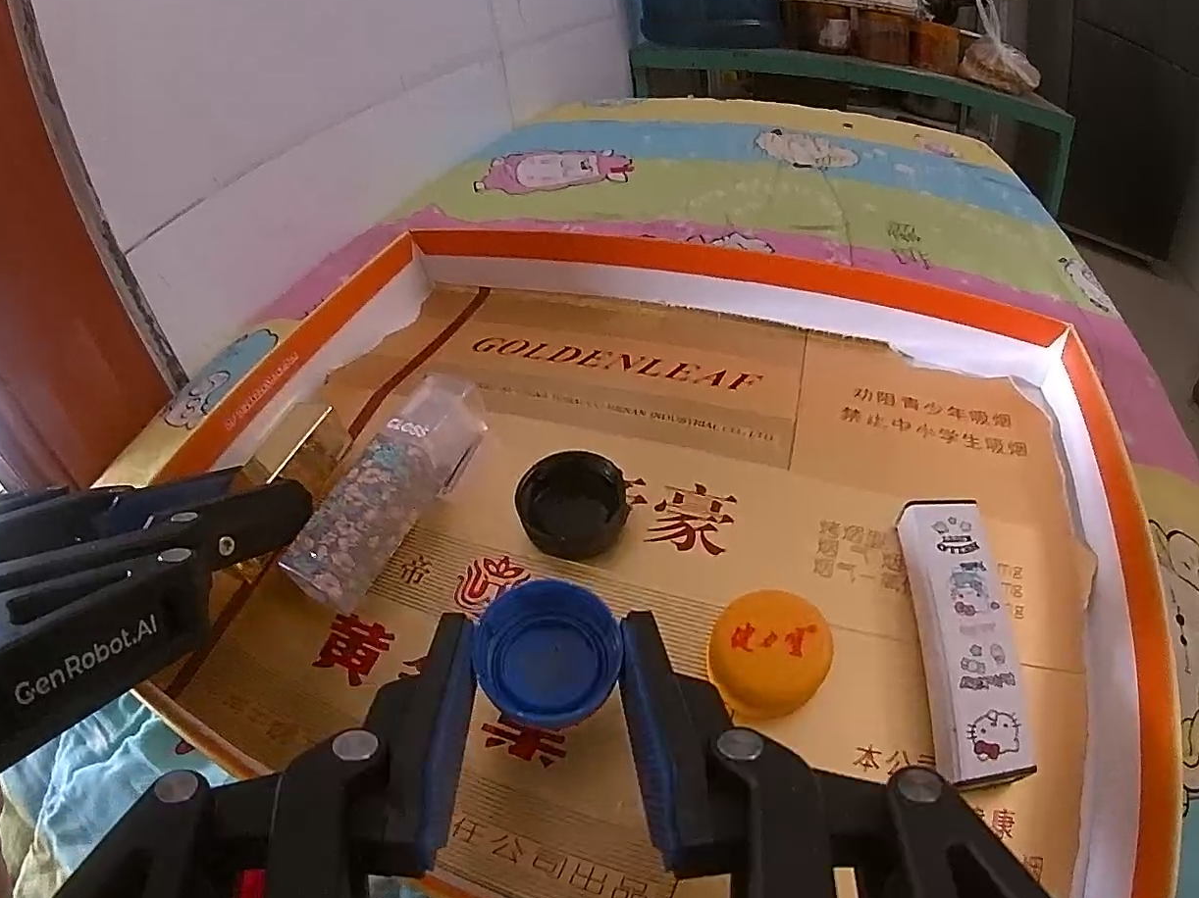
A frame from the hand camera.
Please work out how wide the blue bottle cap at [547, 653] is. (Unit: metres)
0.030 m

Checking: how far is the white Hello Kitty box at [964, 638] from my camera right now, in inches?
4.6 in

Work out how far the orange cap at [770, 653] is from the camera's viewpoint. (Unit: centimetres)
12.6 cm

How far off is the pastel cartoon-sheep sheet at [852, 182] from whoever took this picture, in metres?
0.350 m

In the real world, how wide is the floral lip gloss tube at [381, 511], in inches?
1.0 in

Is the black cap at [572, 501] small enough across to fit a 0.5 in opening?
No

